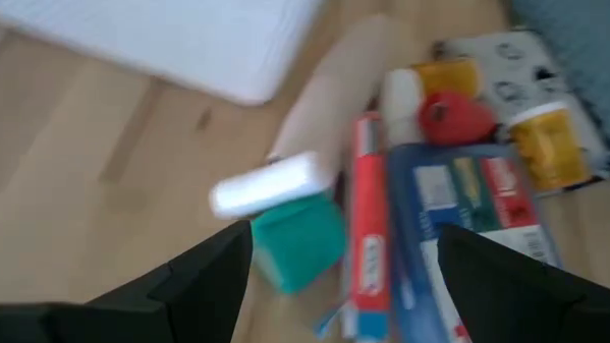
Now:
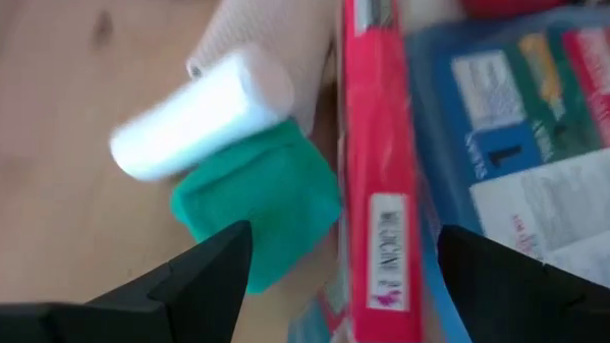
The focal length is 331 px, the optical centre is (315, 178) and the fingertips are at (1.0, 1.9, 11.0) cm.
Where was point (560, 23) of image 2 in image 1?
[480, 153]
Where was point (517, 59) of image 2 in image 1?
[454, 171]
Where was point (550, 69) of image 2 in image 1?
[473, 179]
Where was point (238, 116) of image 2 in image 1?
[298, 187]
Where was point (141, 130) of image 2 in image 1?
[239, 186]
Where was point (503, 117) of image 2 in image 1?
[443, 203]
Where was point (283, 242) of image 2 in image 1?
[312, 262]
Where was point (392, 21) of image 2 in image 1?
[379, 150]
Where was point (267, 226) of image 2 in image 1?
[303, 250]
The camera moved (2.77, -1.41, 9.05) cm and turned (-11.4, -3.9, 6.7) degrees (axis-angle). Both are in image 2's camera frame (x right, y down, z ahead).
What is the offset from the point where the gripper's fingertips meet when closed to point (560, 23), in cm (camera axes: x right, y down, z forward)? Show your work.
In image 1: (480, 153)
Lens distortion: small
With the camera's turn undone = (480, 153) rotated by (11.4, 3.9, -6.7) degrees = (509, 60)
Shift in x = 509 - 560 = -51 px
Pixels from centre = 509 - 315 = 194 px
Depth = (focal length * move right - pixels from centre * move ahead) / shift = (331 * 2.77 - 194 * 9.05) / (-51) = (916.87 - 1755.7) / (-51) = -838.83 / (-51) = 16.4 cm
Right of the camera ~ 12.3 cm
Down from the camera ~ -7.8 cm
From the fingertips = (right, down, depth) - fingertips = (12.3, -7.8, 16.4) - (1.0, 1.9, 11.0) = (11.3, -9.7, 5.4) cm
Between the fingers? no
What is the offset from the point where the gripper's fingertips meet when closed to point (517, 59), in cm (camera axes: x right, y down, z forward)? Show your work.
In image 1: (454, 171)
Lens distortion: small
With the camera's turn undone = (454, 171) rotated by (11.4, 3.9, -6.7) degrees = (480, 84)
Shift in x = 480 - 517 = -37 px
Pixels from centre = 480 - 315 = 165 px
Depth = (focal length * move right - pixels from centre * move ahead) / shift = (331 * 2.77 - 165 * 9.05) / (-37) = (916.87 - 1493.25) / (-37) = -576.38 / (-37) = 15.6 cm
Right of the camera = (x - centre x) * depth / focal length = (517 - 315) * 15.6 / 331 = 9.5 cm
Down from the camera = (y - centre y) * depth / focal length = (59 - 178) * 15.6 / 331 = -5.6 cm
From the fingertips = (right, down, depth) - fingertips = (9.5, -5.6, 15.6) - (1.0, 1.9, 11.0) = (8.5, -7.5, 4.6) cm
Between the fingers? no
